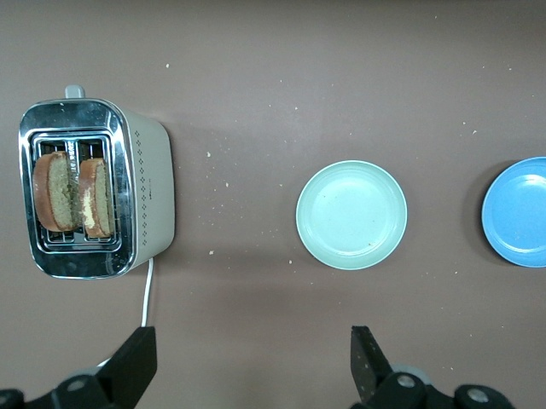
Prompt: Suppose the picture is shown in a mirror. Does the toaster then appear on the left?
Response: No.

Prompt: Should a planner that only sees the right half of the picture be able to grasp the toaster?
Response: No.

